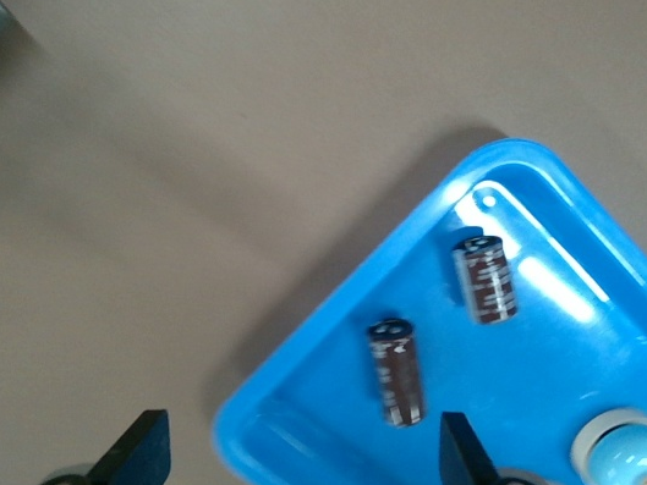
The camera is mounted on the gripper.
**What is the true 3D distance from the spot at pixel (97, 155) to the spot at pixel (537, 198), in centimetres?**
About 25.1 cm

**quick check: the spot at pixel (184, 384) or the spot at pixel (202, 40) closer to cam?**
The spot at pixel (202, 40)

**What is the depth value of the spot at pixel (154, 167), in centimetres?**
About 27.3 cm

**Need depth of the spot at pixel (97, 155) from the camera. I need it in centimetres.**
About 27.1 cm

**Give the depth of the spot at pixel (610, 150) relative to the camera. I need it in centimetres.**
About 27.8 cm

